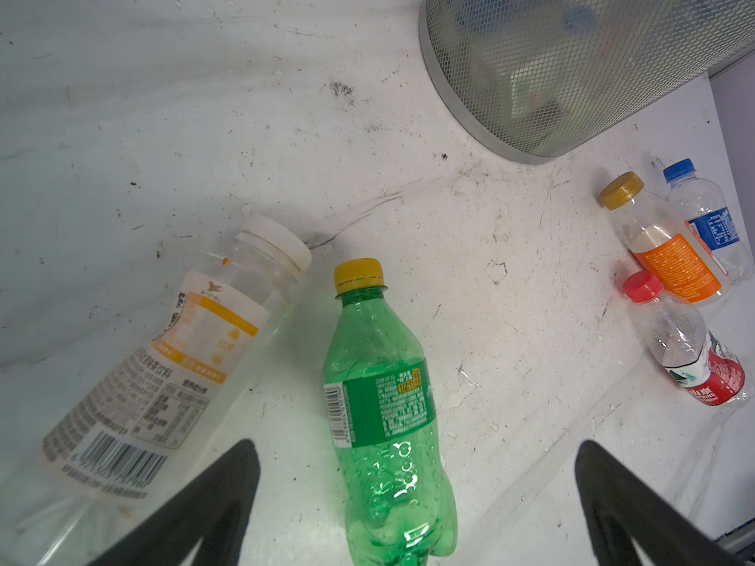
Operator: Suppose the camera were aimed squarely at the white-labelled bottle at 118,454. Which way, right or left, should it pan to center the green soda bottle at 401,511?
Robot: right
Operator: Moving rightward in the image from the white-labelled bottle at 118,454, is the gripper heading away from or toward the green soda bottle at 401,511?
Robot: toward
